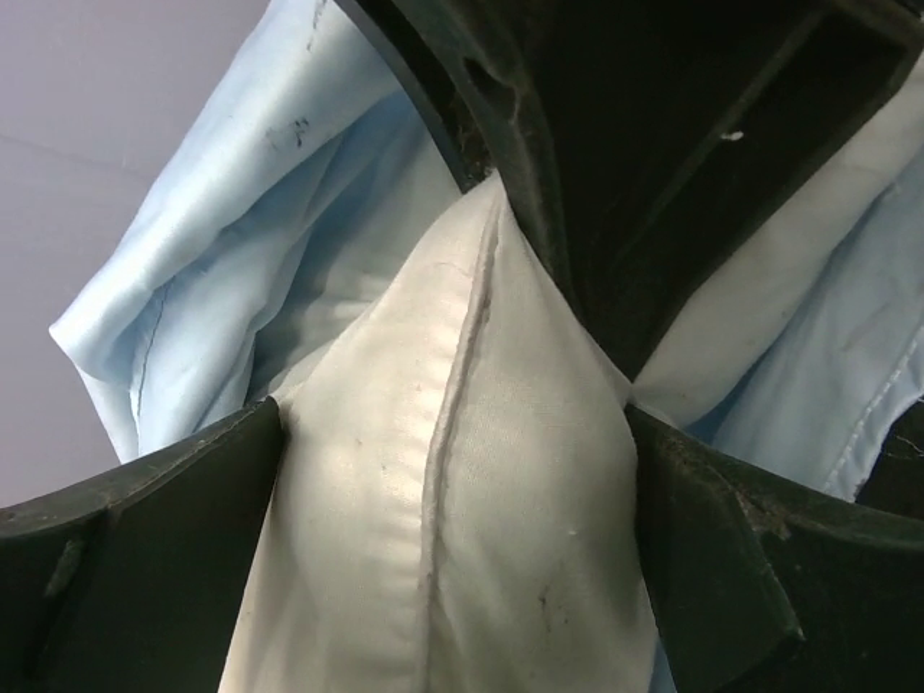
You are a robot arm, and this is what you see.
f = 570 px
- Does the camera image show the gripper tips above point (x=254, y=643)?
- yes
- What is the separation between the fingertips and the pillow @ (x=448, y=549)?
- 5.4 centimetres
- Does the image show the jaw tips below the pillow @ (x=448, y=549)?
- no
